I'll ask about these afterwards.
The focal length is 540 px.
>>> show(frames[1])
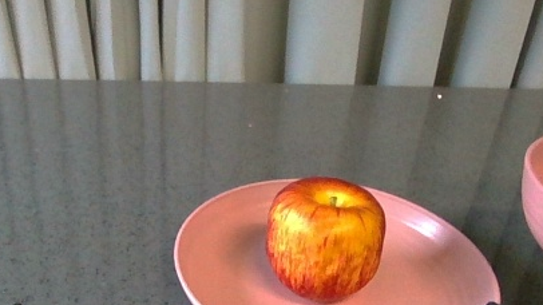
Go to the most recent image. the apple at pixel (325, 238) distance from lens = 11.5 in
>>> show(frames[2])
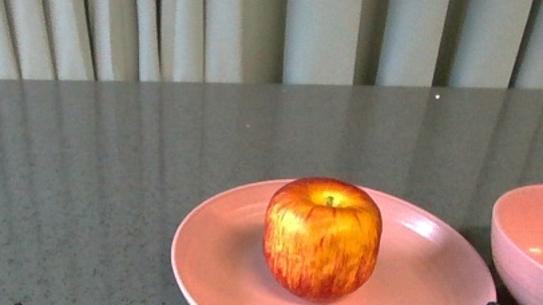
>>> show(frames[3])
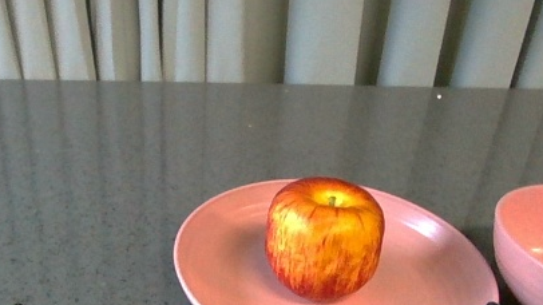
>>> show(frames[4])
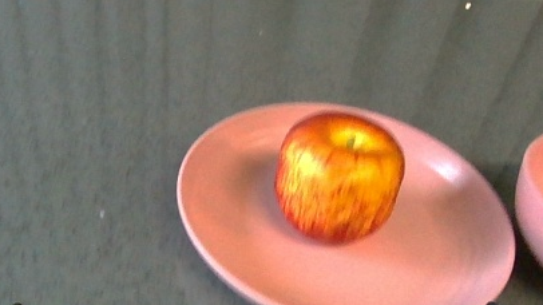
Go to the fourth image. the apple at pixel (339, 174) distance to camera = 10.7 in
